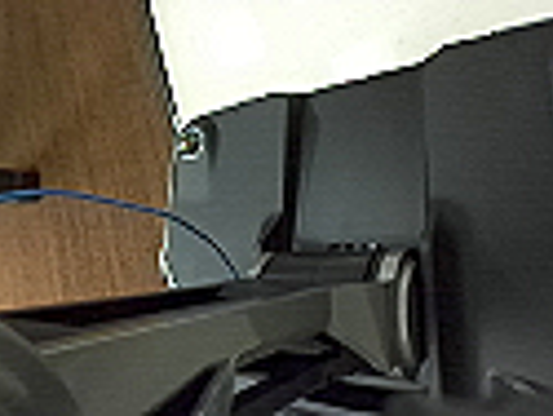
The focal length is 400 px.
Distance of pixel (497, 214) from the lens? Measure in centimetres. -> 38.6 centimeters
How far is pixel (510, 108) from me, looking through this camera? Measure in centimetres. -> 39.5 centimeters
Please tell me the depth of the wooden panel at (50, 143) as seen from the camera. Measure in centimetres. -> 136.5 centimeters
